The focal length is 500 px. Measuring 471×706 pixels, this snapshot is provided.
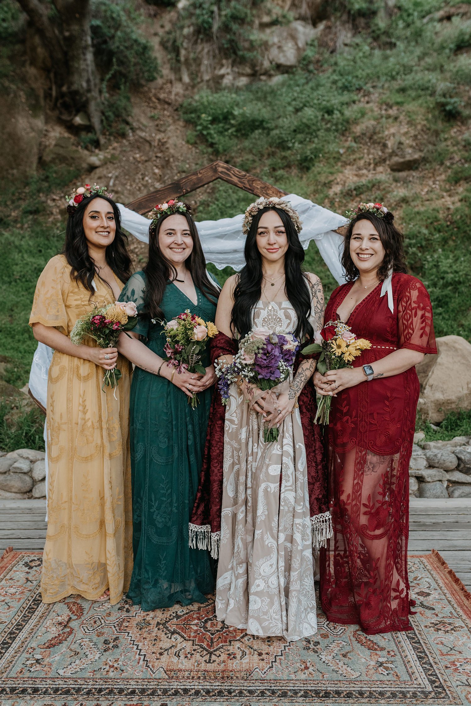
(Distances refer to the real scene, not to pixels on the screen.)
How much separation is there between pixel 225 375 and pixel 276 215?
1003 millimetres

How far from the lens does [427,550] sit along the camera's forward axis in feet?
12.9

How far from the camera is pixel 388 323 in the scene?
2863 millimetres

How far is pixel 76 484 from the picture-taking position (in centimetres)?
319

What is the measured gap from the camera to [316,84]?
1145 cm

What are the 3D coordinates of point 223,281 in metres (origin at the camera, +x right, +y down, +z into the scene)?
(-0.22, -1.28, 8.98)

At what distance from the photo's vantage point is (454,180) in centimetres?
941

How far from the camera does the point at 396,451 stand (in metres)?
2.88

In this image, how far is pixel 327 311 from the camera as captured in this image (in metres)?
3.15

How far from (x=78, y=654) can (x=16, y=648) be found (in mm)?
363

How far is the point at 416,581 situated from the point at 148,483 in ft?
6.52

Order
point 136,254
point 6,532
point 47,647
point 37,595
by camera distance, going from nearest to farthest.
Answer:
point 47,647 → point 37,595 → point 6,532 → point 136,254

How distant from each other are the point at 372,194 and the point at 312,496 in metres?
7.90

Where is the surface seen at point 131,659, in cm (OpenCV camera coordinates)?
(-56, 167, 273)

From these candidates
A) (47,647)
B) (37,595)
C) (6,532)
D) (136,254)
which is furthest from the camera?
(136,254)

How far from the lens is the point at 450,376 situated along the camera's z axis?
604cm

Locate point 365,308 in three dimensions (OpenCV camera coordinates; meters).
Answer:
(0.75, -0.26, 2.92)

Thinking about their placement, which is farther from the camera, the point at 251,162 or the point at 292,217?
the point at 251,162

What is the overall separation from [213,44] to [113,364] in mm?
11912

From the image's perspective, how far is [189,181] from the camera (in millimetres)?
4238

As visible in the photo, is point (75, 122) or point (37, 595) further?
point (75, 122)

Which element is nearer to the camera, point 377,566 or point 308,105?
point 377,566

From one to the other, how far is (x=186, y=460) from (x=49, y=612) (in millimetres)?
1276
